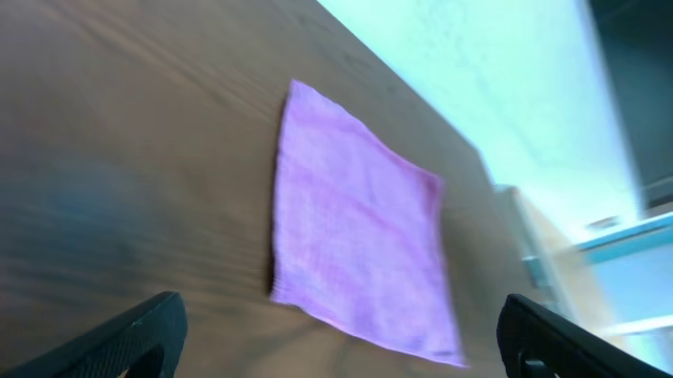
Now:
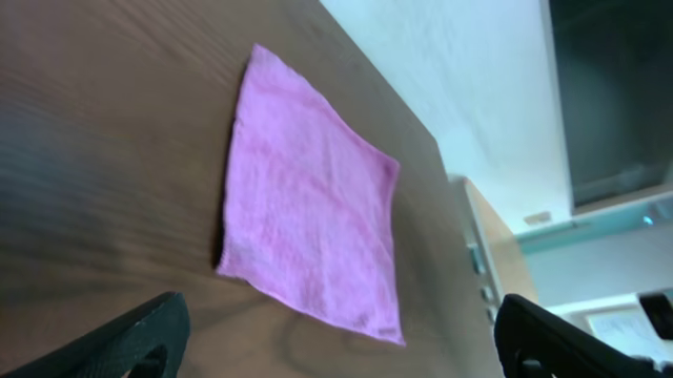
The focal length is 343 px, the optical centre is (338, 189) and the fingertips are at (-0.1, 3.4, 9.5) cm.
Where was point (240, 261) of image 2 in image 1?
[292, 288]
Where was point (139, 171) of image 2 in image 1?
[194, 208]
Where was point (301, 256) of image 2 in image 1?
[350, 280]
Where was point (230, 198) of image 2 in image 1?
[279, 228]
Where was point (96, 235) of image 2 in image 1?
[159, 270]
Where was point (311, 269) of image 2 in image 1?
[361, 292]
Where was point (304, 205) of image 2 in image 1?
[350, 228]
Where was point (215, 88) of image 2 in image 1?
[258, 125]
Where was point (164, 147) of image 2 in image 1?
[216, 184]
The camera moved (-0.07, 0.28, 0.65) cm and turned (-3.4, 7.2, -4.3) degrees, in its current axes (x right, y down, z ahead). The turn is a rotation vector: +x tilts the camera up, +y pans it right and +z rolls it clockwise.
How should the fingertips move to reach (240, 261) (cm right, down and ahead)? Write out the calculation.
Same point in image 1: (292, 288)
Lens distortion: small
Without the rotation = (292, 288) rotated by (3.4, -7.2, 4.3) degrees = (241, 263)
Disparity in y = 263 - 261 = 2 px, too small to triangulate
Estimated depth: about 26.0 cm
Right of the camera = (x - centre x) * depth / focal length = (240 - 338) * 26.0 / 343 = -7.4 cm
Down from the camera = (y - centre y) * depth / focal length = (261 - 189) * 26.0 / 343 = 5.5 cm
Offset = (right, down, depth) - fingertips = (-7.4, 5.5, 26.0) - (-0.1, 3.4, 9.5) = (-7.3, 2.1, 16.5) cm
Between the fingers? no
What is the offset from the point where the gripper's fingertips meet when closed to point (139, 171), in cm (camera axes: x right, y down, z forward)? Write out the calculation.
Same point in image 1: (194, 208)
Lens distortion: small
Without the rotation = (194, 208) rotated by (3.4, -7.2, 4.3) degrees = (140, 175)
Disparity in y = 175 - 171 = 4 px, too small to triangulate
Estimated depth: about 21.6 cm
Right of the camera: about -12.7 cm
Down from the camera: about -1.2 cm
Offset = (right, down, depth) - fingertips = (-12.7, -1.2, 21.6) - (-0.1, 3.4, 9.5) = (-12.6, -4.6, 12.1) cm
Between the fingers? no
